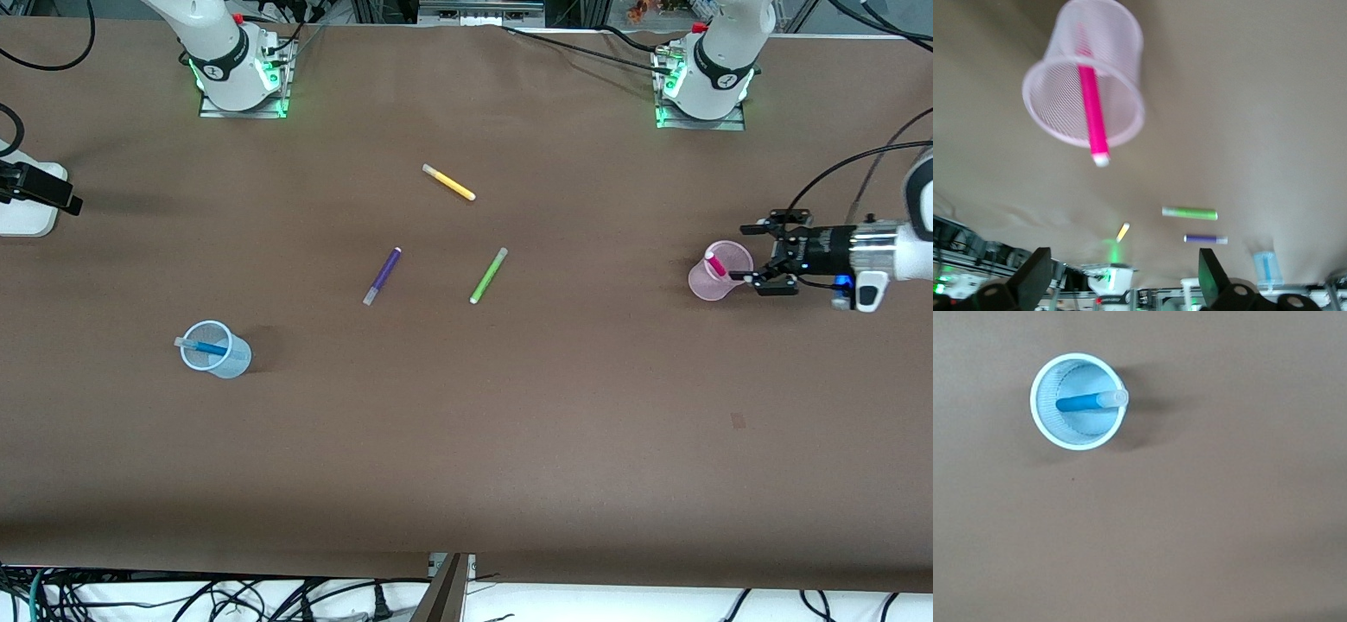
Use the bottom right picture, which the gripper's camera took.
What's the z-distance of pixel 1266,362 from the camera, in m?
0.54

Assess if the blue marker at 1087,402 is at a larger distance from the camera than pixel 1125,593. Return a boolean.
false

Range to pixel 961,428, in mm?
571

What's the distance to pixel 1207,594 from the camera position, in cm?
59

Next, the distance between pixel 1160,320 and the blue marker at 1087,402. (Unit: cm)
13

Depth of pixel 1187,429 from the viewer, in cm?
56

